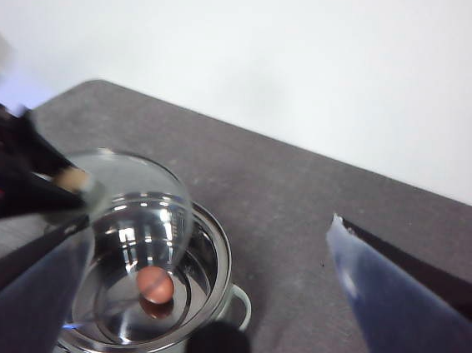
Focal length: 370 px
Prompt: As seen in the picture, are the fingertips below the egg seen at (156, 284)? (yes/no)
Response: No.

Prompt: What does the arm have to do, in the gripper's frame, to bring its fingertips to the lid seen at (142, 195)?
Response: Left 100 mm / down 184 mm / forward 371 mm.

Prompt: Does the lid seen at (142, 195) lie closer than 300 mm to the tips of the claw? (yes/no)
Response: No.

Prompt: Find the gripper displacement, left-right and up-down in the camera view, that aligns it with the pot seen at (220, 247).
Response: Right 12 mm / down 222 mm.

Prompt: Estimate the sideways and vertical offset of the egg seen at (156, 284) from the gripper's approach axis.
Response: Left 76 mm / down 288 mm.

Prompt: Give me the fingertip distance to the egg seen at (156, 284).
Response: 426 mm.

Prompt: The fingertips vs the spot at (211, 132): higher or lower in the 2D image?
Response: Lower.

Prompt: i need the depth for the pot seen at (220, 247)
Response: 491 mm.

